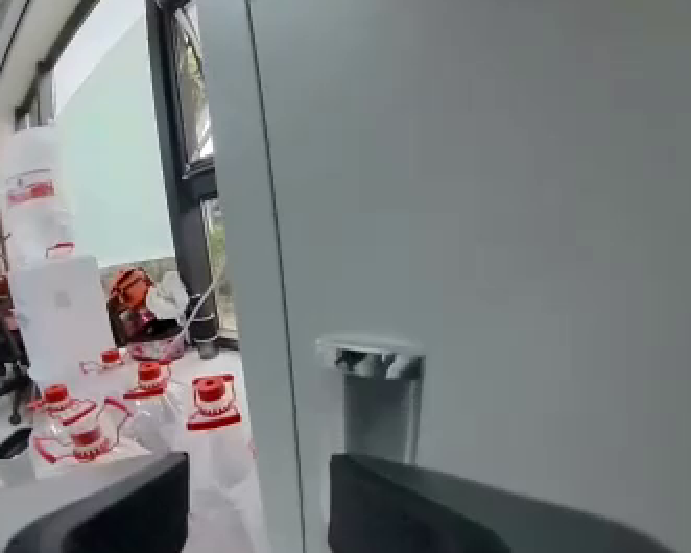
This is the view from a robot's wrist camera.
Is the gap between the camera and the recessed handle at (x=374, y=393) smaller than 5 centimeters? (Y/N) N
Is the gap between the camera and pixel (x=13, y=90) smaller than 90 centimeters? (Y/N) N
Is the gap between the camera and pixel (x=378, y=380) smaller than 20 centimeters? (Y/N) Y
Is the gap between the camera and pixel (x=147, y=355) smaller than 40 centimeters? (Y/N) N
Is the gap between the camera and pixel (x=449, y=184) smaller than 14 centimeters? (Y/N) Y
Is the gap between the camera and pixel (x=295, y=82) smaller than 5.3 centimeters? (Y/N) N
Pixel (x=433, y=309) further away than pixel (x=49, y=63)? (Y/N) N
